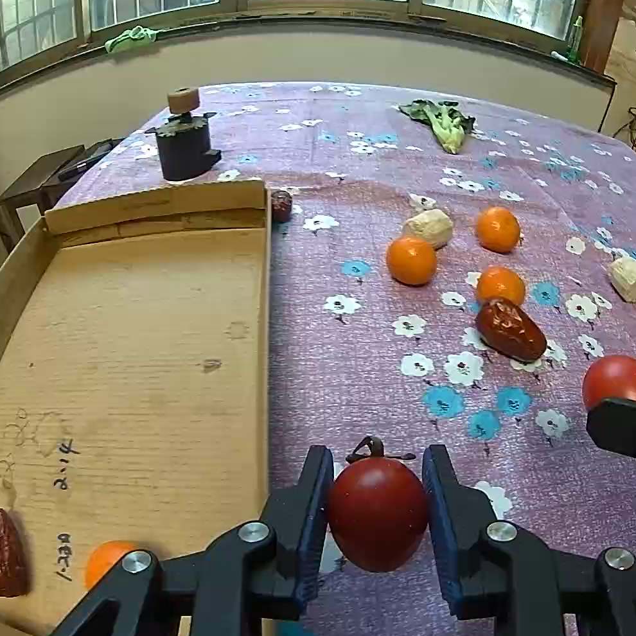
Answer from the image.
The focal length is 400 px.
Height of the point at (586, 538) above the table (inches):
0
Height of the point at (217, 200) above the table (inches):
1
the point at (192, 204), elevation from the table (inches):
1
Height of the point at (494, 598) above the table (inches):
4
